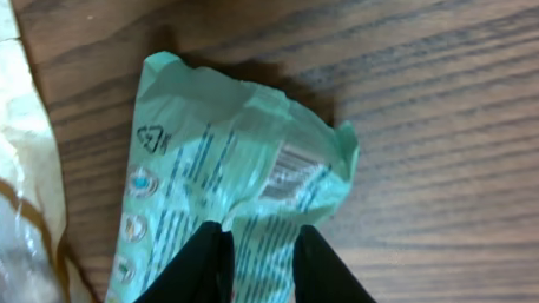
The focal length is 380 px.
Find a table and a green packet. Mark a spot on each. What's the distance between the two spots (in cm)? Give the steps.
Table: pixel (447, 34), depth ≈ 12.8 cm
Green packet: pixel (223, 159), depth ≈ 12.5 cm
Gap in the image plane ≈ 8.6 cm
Depth gap = 12.8 - 12.5 = 0.3 cm
Straight-line distance = √(gap in the image plane² + depth gap²) = √(8.6² + 0.3²) = 8.6 cm
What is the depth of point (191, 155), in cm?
12.5
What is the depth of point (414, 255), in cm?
16.6
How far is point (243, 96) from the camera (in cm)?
13.0
